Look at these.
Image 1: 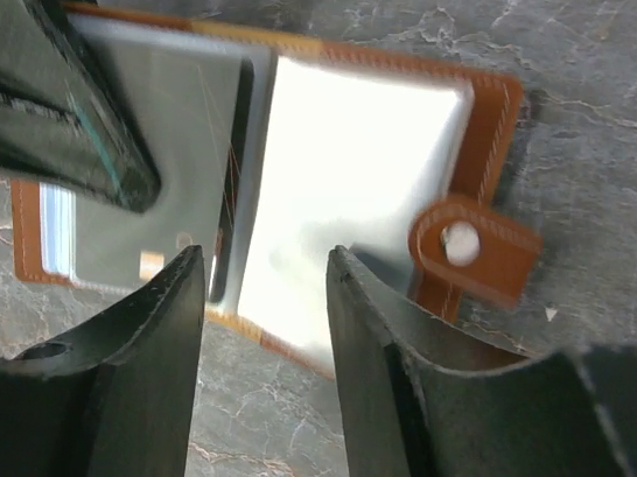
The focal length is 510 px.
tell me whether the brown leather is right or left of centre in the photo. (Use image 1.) right
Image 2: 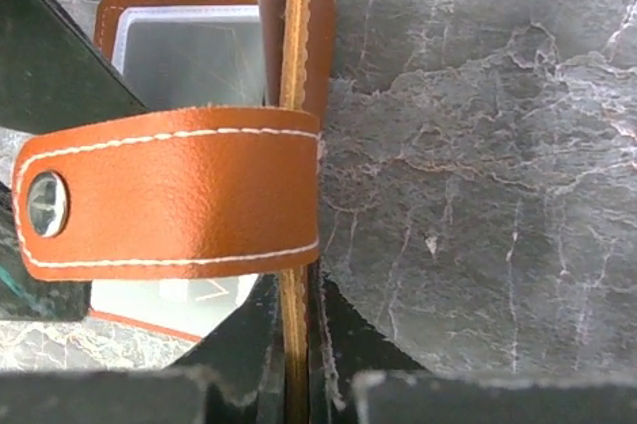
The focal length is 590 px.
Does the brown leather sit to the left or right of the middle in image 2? left
